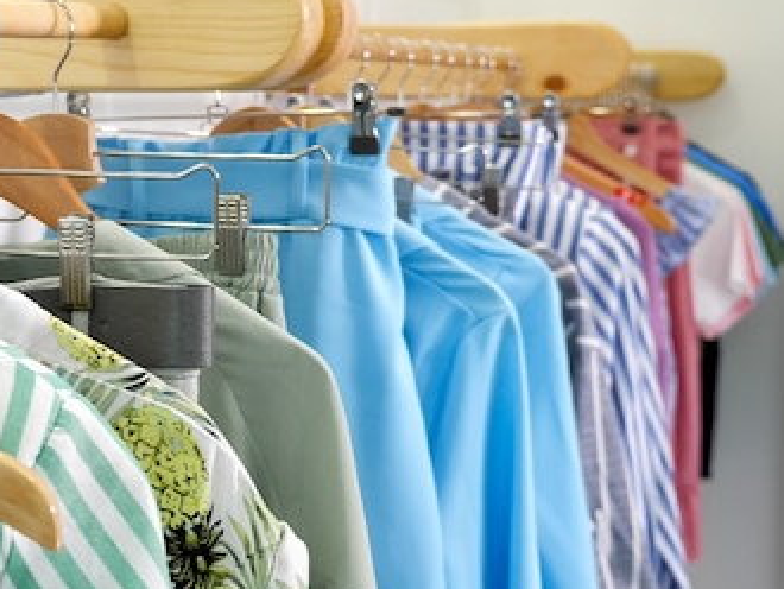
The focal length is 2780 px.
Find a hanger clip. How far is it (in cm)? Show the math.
Position in the image: (77, 264)
Edges: (77, 214), (77, 328)
Apparent size = 328 - 214 = 114 px
Real size: about 5.3 cm
Distance = focal length * real size / apparent size = 2780 * 5.3 / 114 = 129.2 cm
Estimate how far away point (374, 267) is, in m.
1.490
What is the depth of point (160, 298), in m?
1.284
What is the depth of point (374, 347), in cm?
148.1
